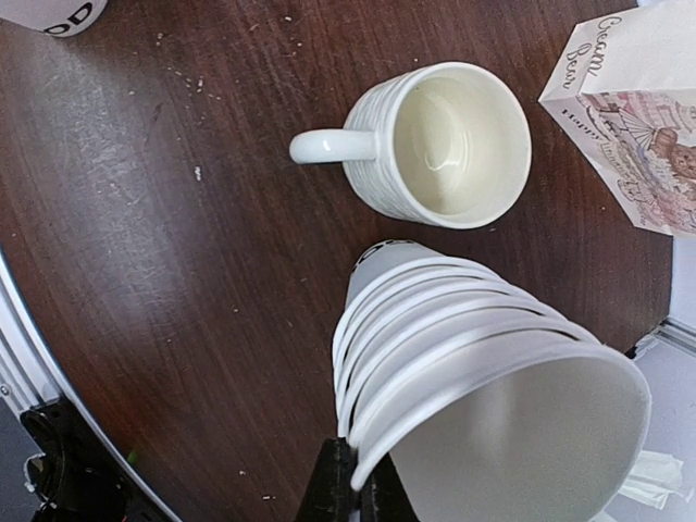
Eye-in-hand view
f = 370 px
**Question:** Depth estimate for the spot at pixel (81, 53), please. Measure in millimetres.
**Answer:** 184 mm

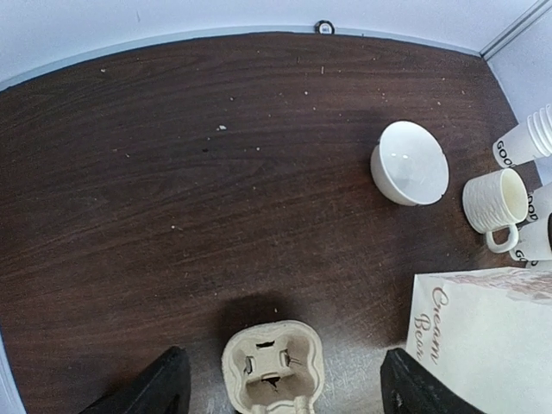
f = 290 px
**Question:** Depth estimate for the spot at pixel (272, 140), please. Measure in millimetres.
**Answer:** 373 mm

